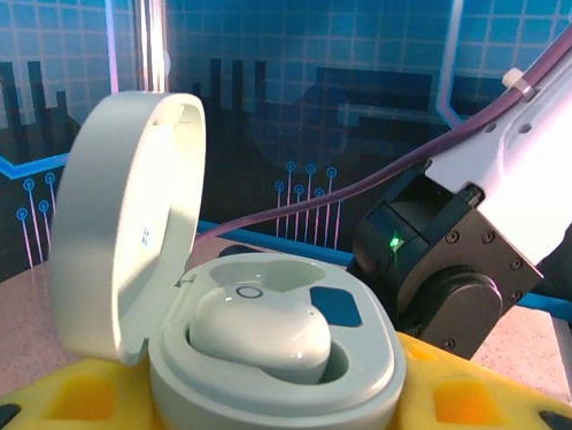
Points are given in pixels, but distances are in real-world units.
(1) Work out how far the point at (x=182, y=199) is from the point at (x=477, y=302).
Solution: It comes to 15.2cm.
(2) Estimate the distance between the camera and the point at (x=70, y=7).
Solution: 63.2cm.
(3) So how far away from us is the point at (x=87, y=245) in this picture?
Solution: It's about 4.8cm away.
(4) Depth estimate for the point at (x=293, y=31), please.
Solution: Its depth is about 69.2cm.
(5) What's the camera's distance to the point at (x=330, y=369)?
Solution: That's 6.6cm.
